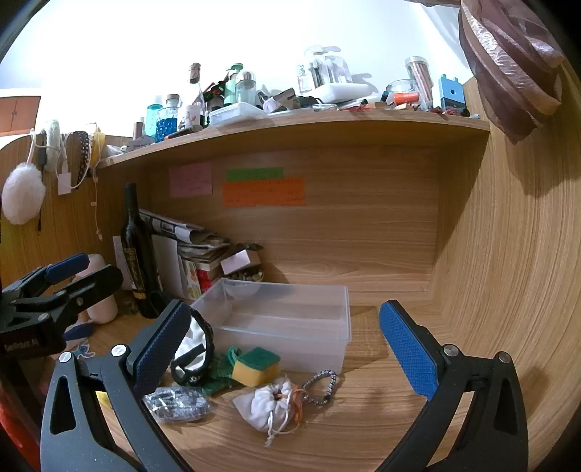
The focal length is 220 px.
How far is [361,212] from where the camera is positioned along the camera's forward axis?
456 mm

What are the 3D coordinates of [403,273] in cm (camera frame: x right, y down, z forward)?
(26.4, 7.4, 46.2)

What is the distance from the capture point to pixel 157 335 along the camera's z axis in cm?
7.4

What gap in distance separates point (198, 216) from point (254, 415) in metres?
0.488

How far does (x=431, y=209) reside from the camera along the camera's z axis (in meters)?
0.412

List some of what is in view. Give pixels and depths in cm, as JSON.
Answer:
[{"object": "bin", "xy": [286, 326], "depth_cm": 38.9}]

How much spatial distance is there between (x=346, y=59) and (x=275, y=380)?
612mm

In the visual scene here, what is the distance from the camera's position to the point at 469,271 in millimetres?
270

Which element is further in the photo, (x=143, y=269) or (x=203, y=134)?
(x=143, y=269)

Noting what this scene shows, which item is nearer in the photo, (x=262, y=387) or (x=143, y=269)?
(x=262, y=387)

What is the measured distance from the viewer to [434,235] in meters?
0.423

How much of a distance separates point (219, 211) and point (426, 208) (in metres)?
0.480

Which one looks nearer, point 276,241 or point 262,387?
point 262,387

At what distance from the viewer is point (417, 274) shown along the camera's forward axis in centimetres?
45.3

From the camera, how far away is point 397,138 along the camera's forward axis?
32.2 cm

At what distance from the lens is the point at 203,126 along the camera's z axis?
1.073ft

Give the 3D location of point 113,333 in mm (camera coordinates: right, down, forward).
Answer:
(-350, 186, 323)

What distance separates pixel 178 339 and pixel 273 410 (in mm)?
163
